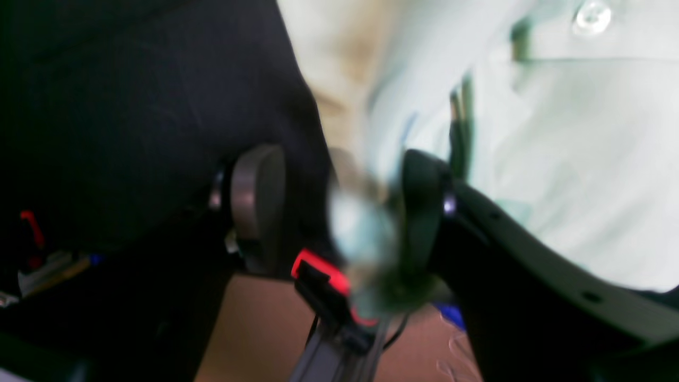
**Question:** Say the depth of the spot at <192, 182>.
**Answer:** ~0.265 m

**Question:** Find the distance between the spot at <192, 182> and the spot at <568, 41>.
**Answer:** ~0.280 m

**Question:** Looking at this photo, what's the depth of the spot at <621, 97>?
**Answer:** ~0.134 m

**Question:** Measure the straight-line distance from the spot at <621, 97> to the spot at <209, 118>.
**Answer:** ~0.252 m

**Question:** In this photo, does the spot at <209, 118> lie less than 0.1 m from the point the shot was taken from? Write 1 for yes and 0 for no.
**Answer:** 0

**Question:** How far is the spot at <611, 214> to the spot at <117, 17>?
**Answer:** ~0.350 m

